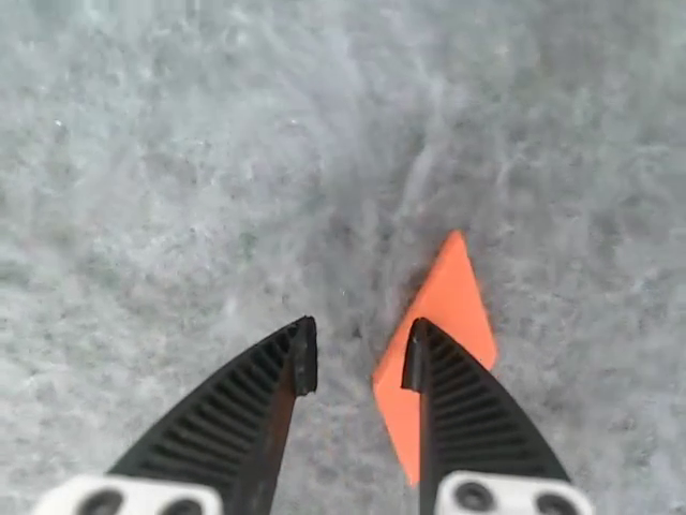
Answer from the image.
### Estimate the true distance between the spot at pixel (472, 314) and the spot at pixel (142, 306).
a) 49 millimeters
b) 167 millimeters
c) 90 millimeters
c)

### What's the distance from my viewpoint to the spot at pixel (472, 314)?
a) 68 millimeters
b) 132 millimeters
c) 35 millimeters
b)

### How long would a straight line from the spot at pixel (506, 180) to the spot at pixel (668, 293) be?
a) 122 millimeters
b) 58 millimeters
c) 28 millimeters
d) 13 millimeters
b)

### Compared with the spot at pixel (268, 29), is the spot at pixel (668, 293) closer to the camera?
a) No
b) Yes
a)

### Checking: how far is the spot at pixel (142, 306) from my camera right now?
a) 132 millimeters
b) 256 millimeters
c) 958 millimeters
d) 495 millimeters
a)

### Distance of the spot at pixel (554, 164) from the lens?
a) 754 millimeters
b) 226 millimeters
c) 412 millimeters
d) 123 millimeters
d)

### What's the distance to the spot at pixel (608, 237) from the camera position?
a) 130 millimeters
b) 59 millimeters
a)

